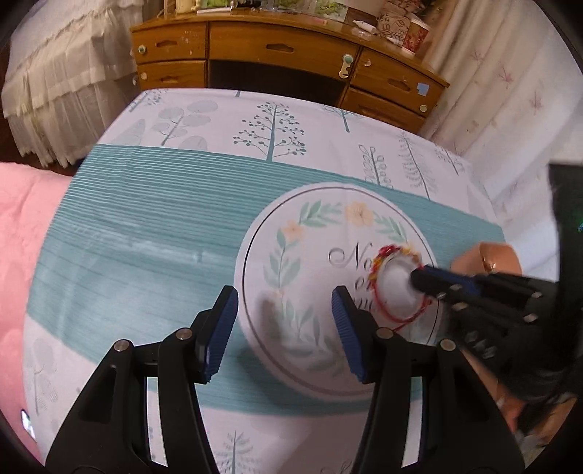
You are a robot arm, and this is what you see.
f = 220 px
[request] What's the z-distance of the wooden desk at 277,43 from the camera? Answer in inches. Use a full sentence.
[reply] The camera sees the wooden desk at 277,43 at a depth of 21.1 inches.
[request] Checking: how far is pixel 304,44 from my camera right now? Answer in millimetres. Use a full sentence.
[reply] Pixel 304,44 lies at roughly 528 millimetres from the camera.
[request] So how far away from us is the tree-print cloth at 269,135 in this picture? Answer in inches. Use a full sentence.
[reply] In camera coordinates, the tree-print cloth at 269,135 has a depth of 9.8 inches.
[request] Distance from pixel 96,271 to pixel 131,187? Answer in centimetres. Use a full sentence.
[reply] The segment joining pixel 131,187 and pixel 96,271 has a length of 9.2 centimetres.
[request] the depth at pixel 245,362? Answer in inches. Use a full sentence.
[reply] The z-distance from the camera to pixel 245,362 is 5.4 inches.
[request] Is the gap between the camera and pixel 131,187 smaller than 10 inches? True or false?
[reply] true
